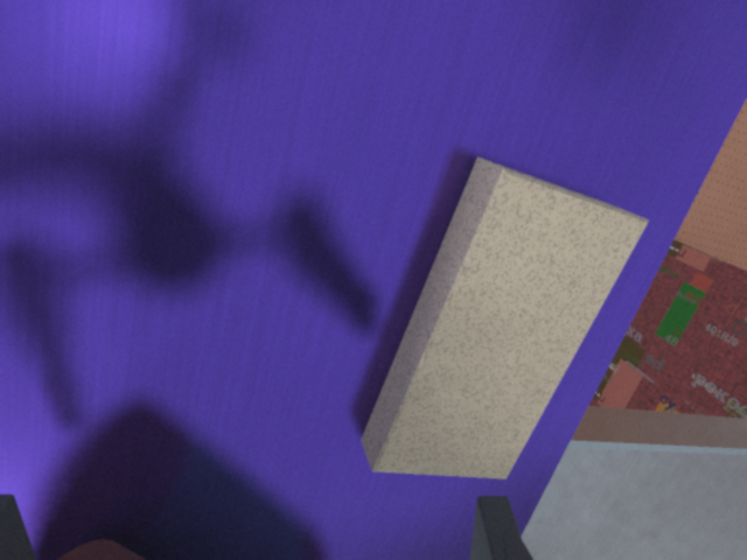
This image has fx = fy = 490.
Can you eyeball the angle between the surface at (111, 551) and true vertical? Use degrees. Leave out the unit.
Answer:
0
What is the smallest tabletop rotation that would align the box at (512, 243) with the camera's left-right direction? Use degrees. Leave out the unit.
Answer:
70
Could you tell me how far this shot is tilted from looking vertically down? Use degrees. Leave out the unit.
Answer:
30
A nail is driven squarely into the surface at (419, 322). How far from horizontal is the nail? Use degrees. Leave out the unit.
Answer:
0
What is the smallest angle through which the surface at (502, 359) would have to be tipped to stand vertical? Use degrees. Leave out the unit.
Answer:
90
